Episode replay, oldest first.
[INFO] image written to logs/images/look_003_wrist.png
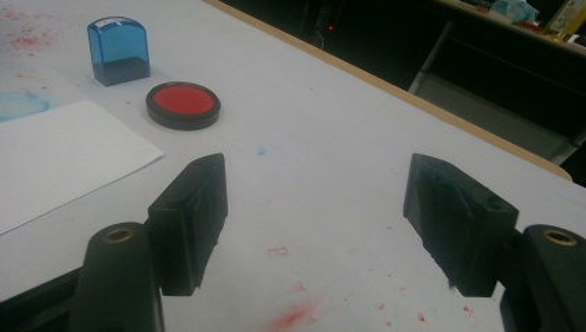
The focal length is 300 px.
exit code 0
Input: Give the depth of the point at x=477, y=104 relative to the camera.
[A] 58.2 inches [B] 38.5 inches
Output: [A] 58.2 inches
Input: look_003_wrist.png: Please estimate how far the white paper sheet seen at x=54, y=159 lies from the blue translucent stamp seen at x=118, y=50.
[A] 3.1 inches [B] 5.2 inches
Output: [B] 5.2 inches
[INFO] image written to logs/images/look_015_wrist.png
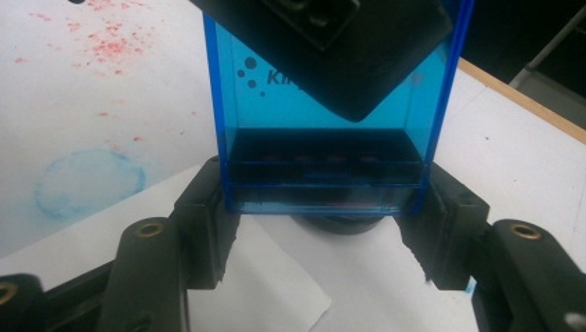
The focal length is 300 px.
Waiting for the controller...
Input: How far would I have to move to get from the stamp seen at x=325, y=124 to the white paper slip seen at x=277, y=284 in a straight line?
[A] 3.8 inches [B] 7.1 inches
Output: [A] 3.8 inches
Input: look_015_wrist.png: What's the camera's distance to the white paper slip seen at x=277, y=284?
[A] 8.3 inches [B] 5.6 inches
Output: [B] 5.6 inches
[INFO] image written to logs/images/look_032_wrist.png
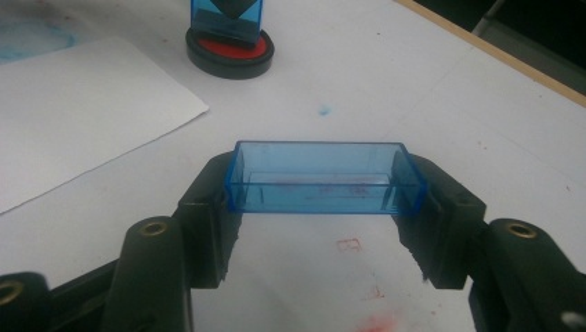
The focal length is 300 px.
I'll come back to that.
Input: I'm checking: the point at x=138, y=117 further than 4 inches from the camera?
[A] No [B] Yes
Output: [B] Yes
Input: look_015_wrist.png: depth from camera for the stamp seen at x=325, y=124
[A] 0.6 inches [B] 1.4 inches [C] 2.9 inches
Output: [C] 2.9 inches
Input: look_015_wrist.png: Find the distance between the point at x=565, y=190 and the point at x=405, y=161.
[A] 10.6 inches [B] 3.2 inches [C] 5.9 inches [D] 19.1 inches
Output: [A] 10.6 inches
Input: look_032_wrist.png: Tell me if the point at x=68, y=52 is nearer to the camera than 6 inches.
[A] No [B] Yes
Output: [A] No
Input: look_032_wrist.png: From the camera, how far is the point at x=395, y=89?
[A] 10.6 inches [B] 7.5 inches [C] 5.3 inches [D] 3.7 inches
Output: [A] 10.6 inches
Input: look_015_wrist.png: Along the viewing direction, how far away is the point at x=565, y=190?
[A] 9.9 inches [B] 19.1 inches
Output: [A] 9.9 inches
